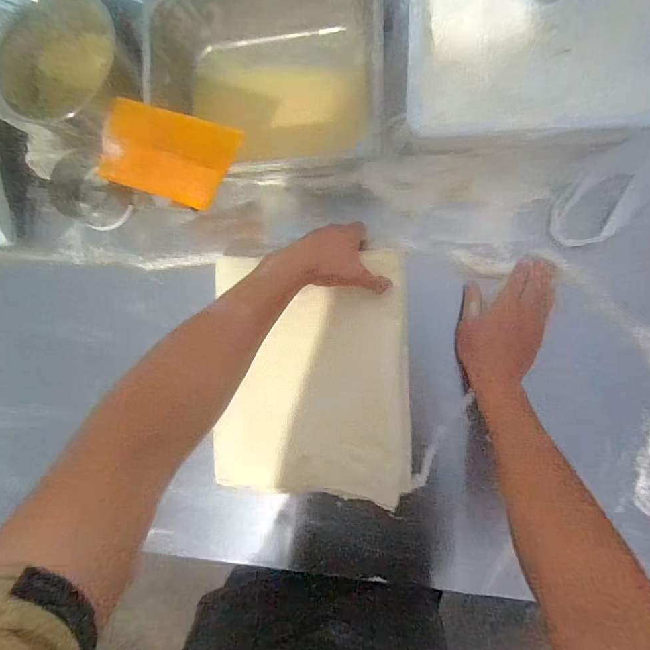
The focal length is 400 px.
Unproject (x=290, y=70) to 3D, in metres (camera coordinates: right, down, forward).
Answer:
(-0.053, -0.396, 0.629)

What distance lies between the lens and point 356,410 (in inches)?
21.02

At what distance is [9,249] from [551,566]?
89.4cm

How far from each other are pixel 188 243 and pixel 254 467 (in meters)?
0.36

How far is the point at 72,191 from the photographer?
0.66 meters

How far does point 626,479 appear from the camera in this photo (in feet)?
1.69

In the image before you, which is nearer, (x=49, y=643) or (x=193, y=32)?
(x=49, y=643)

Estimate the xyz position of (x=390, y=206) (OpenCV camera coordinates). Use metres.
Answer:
(0.096, -0.173, 0.589)

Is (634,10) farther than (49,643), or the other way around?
(634,10)

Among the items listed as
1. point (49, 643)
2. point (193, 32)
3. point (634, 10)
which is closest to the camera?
point (49, 643)

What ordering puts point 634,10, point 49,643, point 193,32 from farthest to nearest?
1. point 193,32
2. point 634,10
3. point 49,643

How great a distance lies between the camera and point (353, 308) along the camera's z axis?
20.82 inches

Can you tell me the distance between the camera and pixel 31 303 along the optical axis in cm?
72.1

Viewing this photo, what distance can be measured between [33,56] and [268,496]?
0.76 m

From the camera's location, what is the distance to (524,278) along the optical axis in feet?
1.69

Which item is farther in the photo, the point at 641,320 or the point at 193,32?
the point at 193,32

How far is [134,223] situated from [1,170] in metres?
0.23

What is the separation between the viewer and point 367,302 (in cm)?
52.2

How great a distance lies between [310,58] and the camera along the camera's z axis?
62.0 centimetres

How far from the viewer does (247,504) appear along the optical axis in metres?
0.59

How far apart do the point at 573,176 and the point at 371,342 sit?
1.130ft

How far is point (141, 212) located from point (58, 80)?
0.25 m

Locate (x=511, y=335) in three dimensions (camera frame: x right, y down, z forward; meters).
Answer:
(0.239, 0.014, 0.510)
